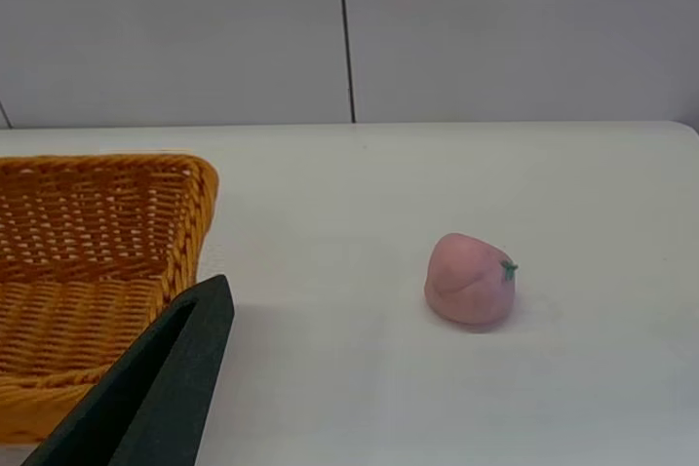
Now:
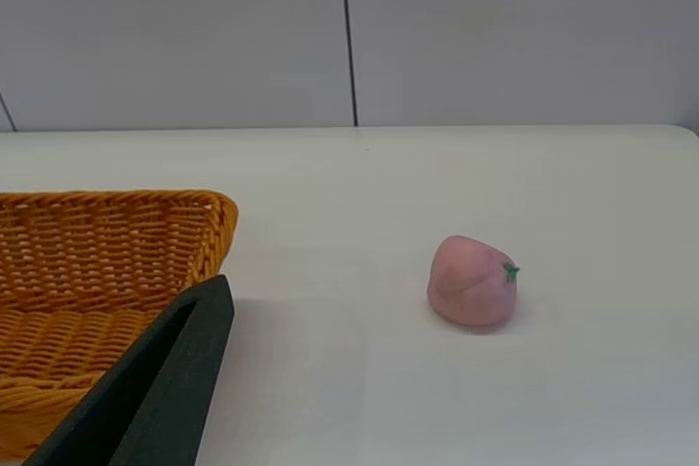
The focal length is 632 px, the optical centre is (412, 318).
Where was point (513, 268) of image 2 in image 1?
[511, 266]
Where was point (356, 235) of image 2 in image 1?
[353, 232]
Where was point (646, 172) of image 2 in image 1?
[645, 169]
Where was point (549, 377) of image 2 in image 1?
[548, 377]
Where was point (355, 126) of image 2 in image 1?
[351, 123]
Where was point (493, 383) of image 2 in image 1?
[492, 382]
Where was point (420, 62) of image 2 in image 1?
[418, 58]
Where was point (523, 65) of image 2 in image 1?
[521, 61]
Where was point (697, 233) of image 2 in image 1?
[696, 231]
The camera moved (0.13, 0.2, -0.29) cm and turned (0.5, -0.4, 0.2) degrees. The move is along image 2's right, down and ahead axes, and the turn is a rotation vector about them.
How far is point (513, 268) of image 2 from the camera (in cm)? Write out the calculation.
Match in image 1: (511, 266)
Lens distortion: small
With the camera's turn undone = (511, 266) rotated by (-0.5, 0.4, -0.2) degrees = (515, 271)
Disparity in y = 271 - 268 = 3 px, too small to triangulate
Depth by eye ≈ 38.7 cm
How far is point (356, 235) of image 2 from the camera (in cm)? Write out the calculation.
Match in image 1: (353, 232)
Lens distortion: small
With the camera's turn undone = (353, 232) rotated by (-0.5, 0.4, -0.2) degrees = (357, 238)
Disparity in y = 238 - 235 = 3 px, too small to triangulate
Depth by eye ≈ 49.0 cm
